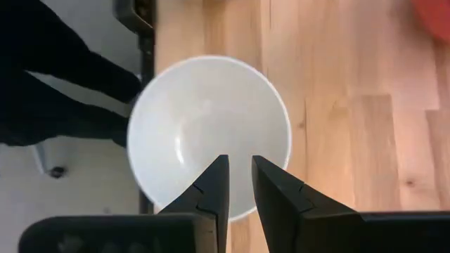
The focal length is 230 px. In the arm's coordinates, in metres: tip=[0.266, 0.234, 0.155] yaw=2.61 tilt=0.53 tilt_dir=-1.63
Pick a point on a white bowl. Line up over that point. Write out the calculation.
White bowl: pixel (209, 112)
Where the gripper would land: (269, 156)
Offset right in the image ≈ -0.067 m
Offset up in the image ≈ 0.050 m
Image right, in the arm's axes = (cos(yaw), sin(yaw)) = (cos(2.61), sin(2.61)) = (-0.862, 0.507)
Image up, in the arm's axes = (-sin(yaw), cos(yaw)) = (-0.507, -0.862)
Move = offset right × image right + offset up × image up = -0.067 × (-0.862, 0.507) + 0.050 × (-0.507, -0.862) = (0.032, -0.077) m
Goal = tip + move = (0.266, 0.234) + (0.032, -0.077) = (0.298, 0.157) m
Length of the move = √(0.032² + (-0.077)²) = 0.083 m
Lined up before moving (within 0.02 m)? 0.083 ≥ 0.02, so no
